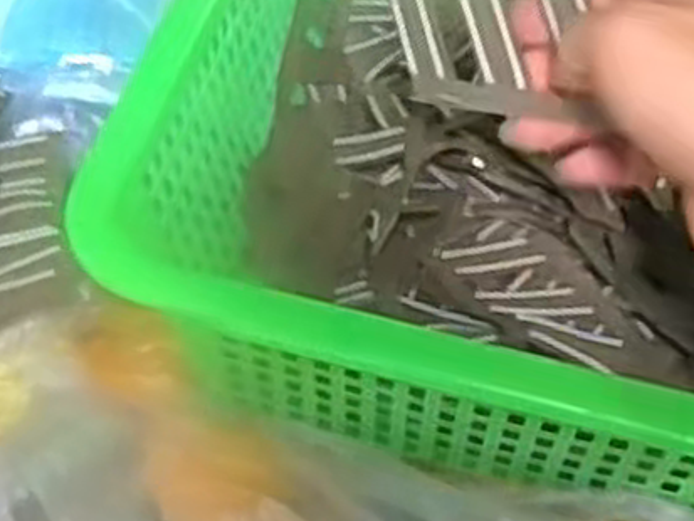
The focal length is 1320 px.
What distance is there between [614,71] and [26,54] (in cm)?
26.5

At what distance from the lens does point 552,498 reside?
43.7 centimetres

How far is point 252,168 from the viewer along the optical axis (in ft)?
1.68

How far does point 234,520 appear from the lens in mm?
442

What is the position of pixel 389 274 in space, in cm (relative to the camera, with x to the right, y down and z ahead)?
(1.6, 0.5, 50.5)

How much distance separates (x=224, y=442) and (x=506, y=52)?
0.527 ft

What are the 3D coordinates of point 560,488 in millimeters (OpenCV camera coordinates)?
(69, 74, 436)

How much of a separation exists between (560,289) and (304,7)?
16.0cm

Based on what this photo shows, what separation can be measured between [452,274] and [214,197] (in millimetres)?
92

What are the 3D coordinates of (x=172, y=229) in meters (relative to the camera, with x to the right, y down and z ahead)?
(-0.060, -0.011, 0.453)

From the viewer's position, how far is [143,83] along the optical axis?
0.44 metres

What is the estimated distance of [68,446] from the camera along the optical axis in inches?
18.26

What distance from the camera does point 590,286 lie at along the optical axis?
0.49m

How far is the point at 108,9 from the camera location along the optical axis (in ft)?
1.82

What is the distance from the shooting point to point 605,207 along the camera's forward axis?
1.672 feet

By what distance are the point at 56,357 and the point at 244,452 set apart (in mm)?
107

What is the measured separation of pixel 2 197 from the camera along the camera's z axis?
50.1 centimetres
